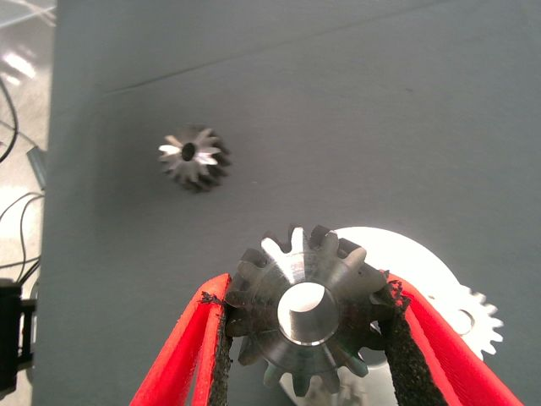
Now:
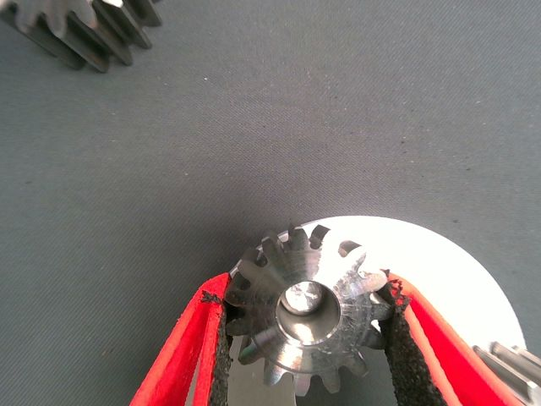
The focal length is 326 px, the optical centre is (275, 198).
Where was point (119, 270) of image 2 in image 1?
hidden
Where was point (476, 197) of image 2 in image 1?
[410, 208]
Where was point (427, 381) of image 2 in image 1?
on the gripper
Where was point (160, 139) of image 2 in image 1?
[238, 215]
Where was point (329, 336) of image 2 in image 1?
moved
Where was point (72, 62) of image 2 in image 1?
[197, 189]
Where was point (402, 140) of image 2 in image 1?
[359, 187]
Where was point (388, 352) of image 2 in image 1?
on the gripper
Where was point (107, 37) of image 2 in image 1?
[211, 176]
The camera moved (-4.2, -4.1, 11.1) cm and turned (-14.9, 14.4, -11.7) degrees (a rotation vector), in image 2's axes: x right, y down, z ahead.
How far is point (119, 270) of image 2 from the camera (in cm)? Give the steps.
Match in image 1: hidden, so can't triangulate
Depth ≈ 12.5 cm
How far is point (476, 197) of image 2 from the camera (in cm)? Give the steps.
Match in image 1: (410, 208)
Lens distortion: small
With the camera's turn undone = (410, 208) rotated by (14.9, -14.4, 11.7) degrees = (327, 142)
Shift in x = 327 − 476 = -149 px
Pixels from centre = 327 − 275 = 52 px
Depth = (focal length × move right − pixels from centre × move ahead) ÷ shift = (326 × (-4.2) − 52 × 11.1) ÷ (-149) = (-1369.2 − 577.2) ÷ (-149) = -1946.4 ÷ (-149) = 13.1 cm
